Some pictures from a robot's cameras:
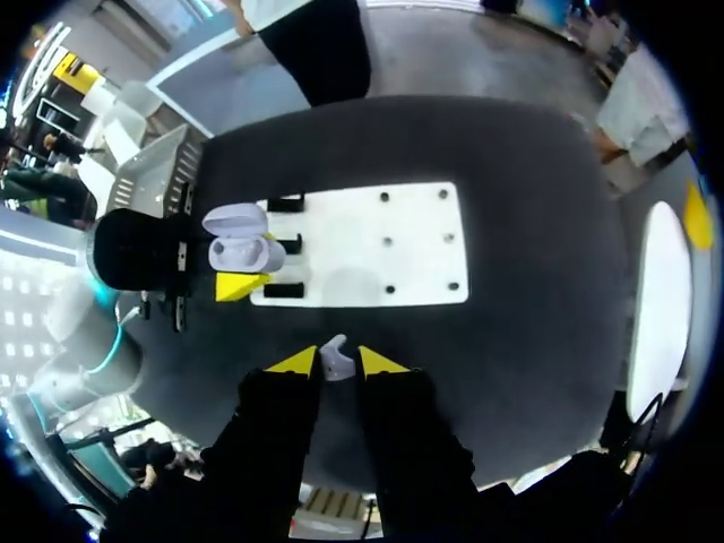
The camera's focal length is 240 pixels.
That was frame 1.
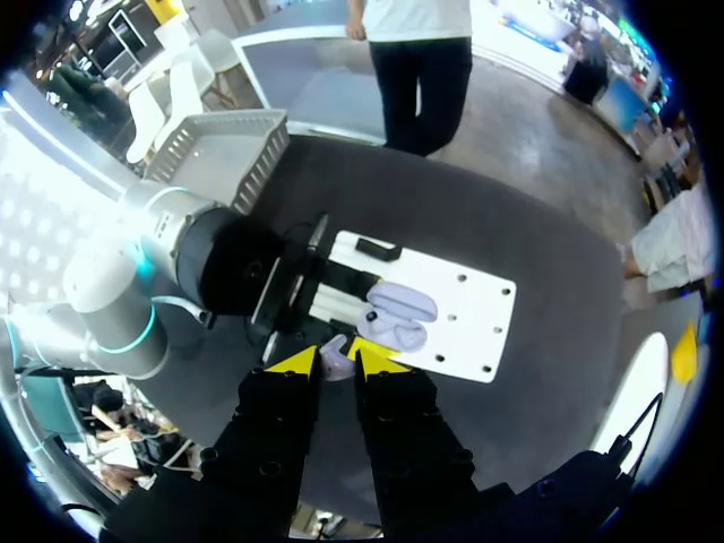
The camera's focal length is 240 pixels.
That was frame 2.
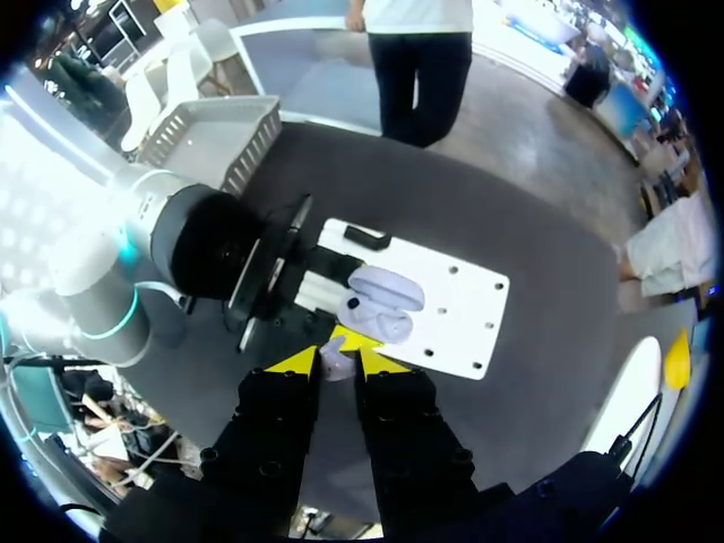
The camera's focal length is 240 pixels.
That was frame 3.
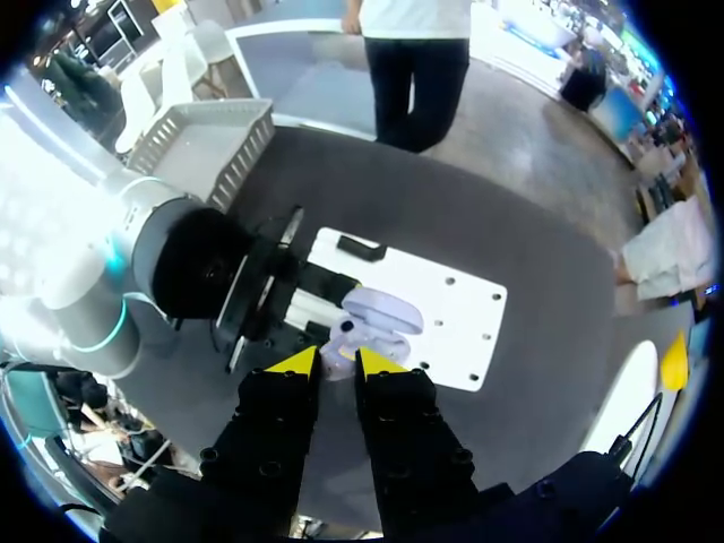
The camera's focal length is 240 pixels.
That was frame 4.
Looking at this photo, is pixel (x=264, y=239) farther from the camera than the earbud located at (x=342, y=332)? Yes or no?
yes
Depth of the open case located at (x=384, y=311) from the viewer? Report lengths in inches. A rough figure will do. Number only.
5
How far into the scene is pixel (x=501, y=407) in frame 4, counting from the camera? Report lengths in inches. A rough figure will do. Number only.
10
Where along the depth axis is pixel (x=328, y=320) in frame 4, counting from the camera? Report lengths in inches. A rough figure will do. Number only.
12
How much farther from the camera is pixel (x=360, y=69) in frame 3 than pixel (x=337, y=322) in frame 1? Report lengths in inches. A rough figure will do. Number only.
42
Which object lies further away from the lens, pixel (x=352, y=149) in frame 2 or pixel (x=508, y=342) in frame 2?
pixel (x=352, y=149) in frame 2
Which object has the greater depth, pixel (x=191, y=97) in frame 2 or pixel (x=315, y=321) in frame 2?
pixel (x=191, y=97) in frame 2
